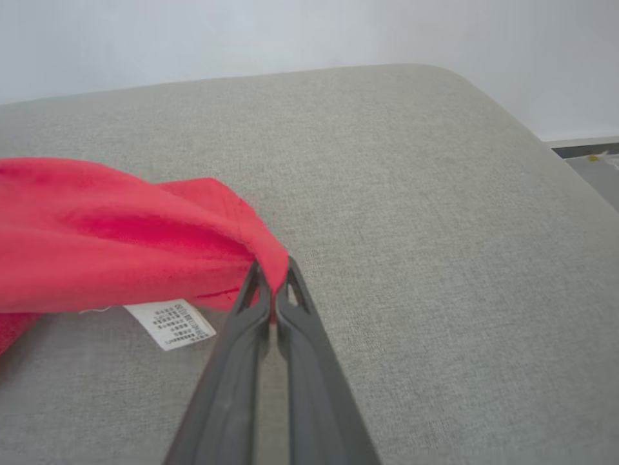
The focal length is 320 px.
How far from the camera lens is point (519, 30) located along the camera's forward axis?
0.60 m

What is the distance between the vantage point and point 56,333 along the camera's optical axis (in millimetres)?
165

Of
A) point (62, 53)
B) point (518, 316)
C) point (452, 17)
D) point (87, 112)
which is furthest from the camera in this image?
point (452, 17)

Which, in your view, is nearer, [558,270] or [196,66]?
[558,270]

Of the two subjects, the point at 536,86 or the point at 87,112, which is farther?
the point at 536,86

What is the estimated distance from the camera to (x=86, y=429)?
0.460ft

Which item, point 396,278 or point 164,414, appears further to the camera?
point 396,278

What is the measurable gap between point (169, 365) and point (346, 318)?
0.10 metres

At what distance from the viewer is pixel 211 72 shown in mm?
549

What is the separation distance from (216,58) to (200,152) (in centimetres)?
35.5

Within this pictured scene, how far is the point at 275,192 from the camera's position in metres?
0.24

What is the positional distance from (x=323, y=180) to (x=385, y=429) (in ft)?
0.56

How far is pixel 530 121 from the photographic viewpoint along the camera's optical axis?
2.418 feet

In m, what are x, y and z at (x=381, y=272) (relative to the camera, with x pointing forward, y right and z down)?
(0.201, 0.045, 0.025)

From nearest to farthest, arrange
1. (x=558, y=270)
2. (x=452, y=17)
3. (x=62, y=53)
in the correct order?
(x=558, y=270)
(x=62, y=53)
(x=452, y=17)

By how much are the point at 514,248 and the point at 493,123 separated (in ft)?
0.57

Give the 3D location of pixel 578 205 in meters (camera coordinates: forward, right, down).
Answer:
(0.257, 0.209, -0.020)

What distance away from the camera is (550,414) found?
0.518 ft

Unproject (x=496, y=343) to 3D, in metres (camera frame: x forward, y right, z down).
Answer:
(0.178, 0.104, 0.062)

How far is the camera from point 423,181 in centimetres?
25.8

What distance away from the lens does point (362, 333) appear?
0.18 meters

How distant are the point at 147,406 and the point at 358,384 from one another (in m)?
0.11

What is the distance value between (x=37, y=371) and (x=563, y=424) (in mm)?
279
